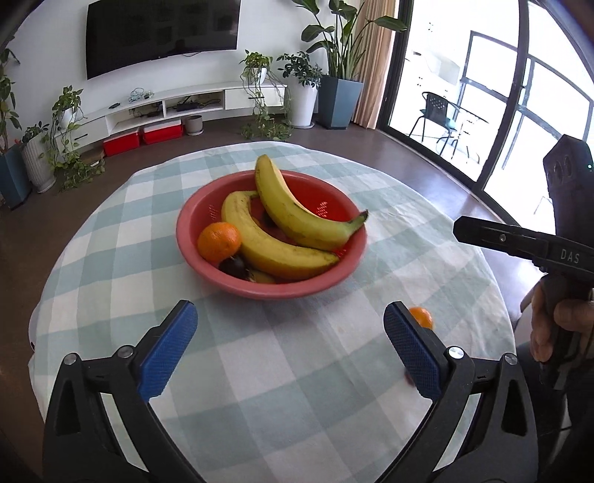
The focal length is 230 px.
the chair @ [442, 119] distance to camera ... 185.3 centimetres
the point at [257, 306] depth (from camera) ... 21.8 centimetres
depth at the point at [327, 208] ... 28.4 centimetres
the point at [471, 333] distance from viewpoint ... 19.9 centimetres
